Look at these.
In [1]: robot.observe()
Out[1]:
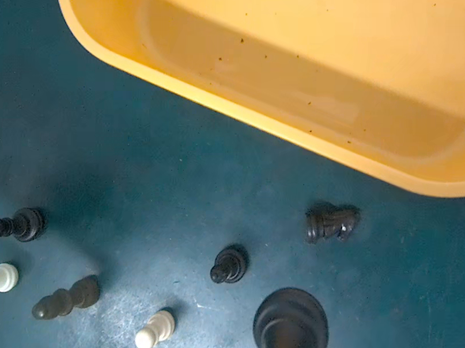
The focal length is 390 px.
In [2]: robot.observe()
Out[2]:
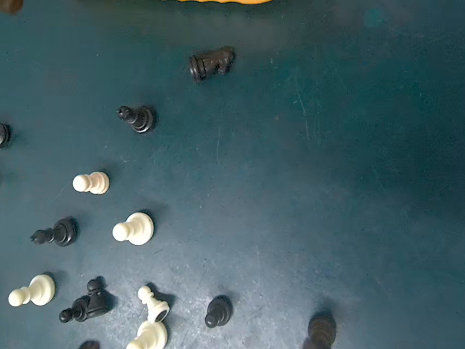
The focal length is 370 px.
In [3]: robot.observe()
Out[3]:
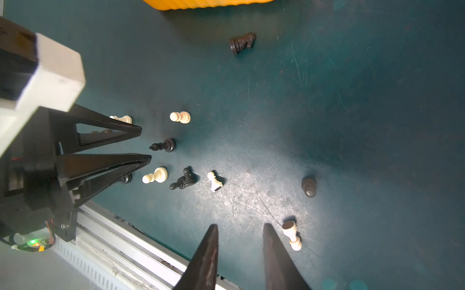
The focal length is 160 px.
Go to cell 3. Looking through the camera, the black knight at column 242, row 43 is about 197 mm away.
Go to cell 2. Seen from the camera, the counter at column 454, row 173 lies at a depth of 230 mm.
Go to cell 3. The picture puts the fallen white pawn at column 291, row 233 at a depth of 182 mm.
